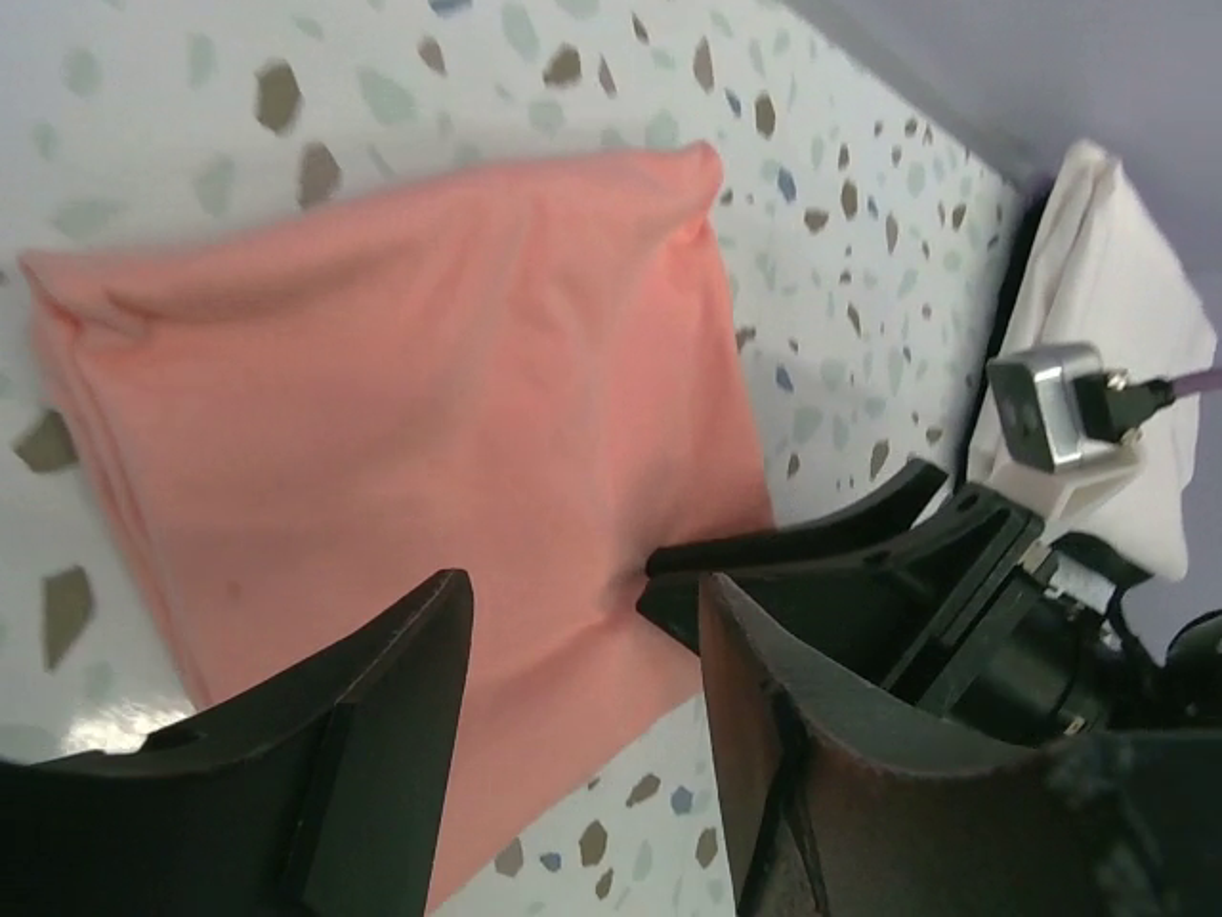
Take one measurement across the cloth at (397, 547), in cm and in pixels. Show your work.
True span ≈ 22.0 cm
Edges: (145, 595), (762, 479)
Span in pixels = √((762 - 145)² + (595 - 479)²) = 628 px
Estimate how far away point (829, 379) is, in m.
0.380
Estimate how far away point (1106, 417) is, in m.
0.237
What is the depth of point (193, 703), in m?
0.210
